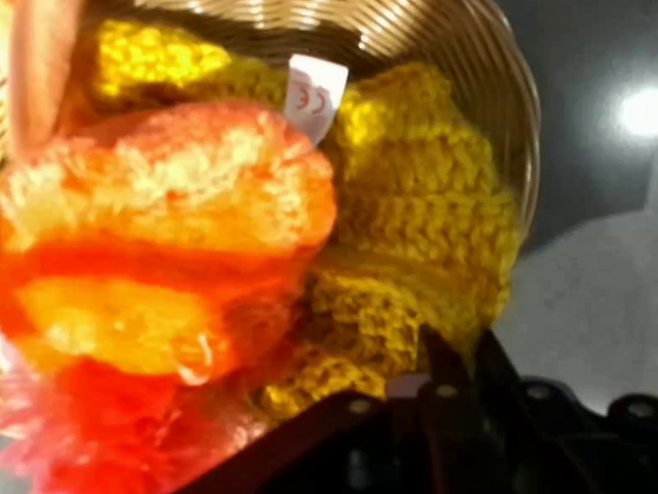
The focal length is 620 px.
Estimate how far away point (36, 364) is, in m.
0.161
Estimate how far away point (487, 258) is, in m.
0.171
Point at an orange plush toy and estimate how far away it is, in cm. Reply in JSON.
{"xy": [155, 185], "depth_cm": 16.4}
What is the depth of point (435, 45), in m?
0.223
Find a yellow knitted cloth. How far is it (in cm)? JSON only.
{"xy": [425, 195], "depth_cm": 17.9}
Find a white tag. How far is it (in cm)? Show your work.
Pixel: (314, 93)
Endpoints: (285, 92), (337, 107)
Apparent size = sqrt((337 - 285)^2 + (107 - 92)^2) = 54 px
Physical size ≈ 1.6 cm
Distance = focal length * physical size / apparent size = 620 * 1.6 / 54 = 18.4 cm
